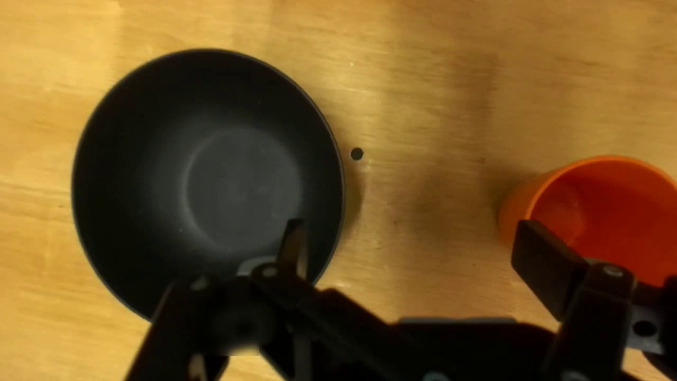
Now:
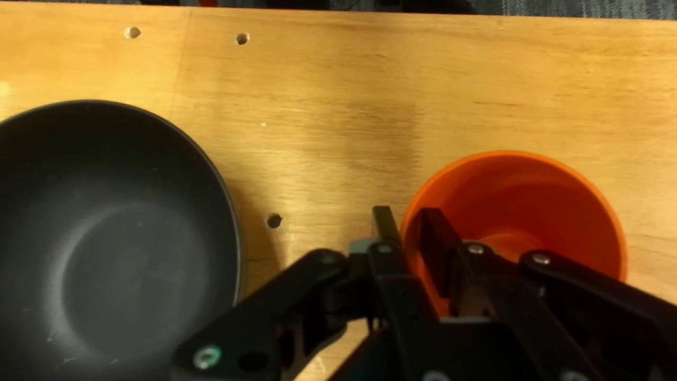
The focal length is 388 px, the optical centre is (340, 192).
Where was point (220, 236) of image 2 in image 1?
[315, 166]
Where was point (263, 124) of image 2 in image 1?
[351, 63]
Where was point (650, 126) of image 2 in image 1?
out of view
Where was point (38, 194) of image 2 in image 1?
[168, 118]
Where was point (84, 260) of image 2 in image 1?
[201, 172]
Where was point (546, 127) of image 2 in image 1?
[620, 90]
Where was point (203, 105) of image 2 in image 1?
[297, 39]
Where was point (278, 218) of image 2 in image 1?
[360, 152]
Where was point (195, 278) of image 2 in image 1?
[290, 195]
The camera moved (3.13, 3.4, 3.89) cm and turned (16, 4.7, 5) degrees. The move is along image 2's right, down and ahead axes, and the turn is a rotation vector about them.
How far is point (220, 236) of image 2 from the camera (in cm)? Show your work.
Same point in image 1: (315, 166)
Lens distortion: small
Without the rotation = (315, 166) rotated by (-16, -4.7, -5) degrees = (284, 280)
Disparity in x = 284 − 220 = 64 px
Pixels from centre = 284 − 340 = -56 px
Depth = (focal length × move right − pixels from centre × move ahead) / disparity = (388 × 3.13 − (-56) × 3.89) / 64 = (1214.44 − (-217.84)) / 64 = 1432.28 / 64 = 22.4 cm
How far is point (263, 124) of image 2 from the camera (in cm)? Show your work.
Same point in image 1: (351, 63)
Lens distortion: small
Without the rotation = (351, 63) rotated by (-16, -4.7, -5) degrees = (313, 177)
Disparity in y = 177 − 124 = 53 px
Pixels from centre = 177 − 192 = -15 px
Depth = (focal length × move down − pixels from centre × move ahead) / disparity = (388 × 3.4 − (-15) × 3.89) / 53 = (1319.2 − (-58.35)) / 53 = 1377.55 / 53 = 26.0 cm
